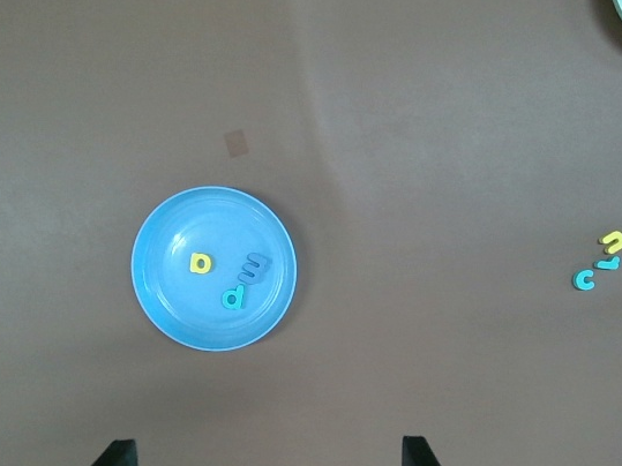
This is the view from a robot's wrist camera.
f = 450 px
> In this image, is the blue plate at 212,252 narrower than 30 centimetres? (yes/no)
Yes.
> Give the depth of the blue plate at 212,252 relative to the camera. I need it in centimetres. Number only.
55.0
